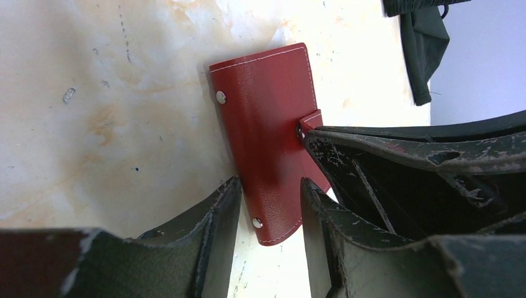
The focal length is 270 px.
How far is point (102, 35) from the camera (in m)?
0.100
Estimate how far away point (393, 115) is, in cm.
34.5
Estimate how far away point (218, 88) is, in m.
0.134
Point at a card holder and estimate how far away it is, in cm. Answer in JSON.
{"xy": [263, 125], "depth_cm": 14.4}
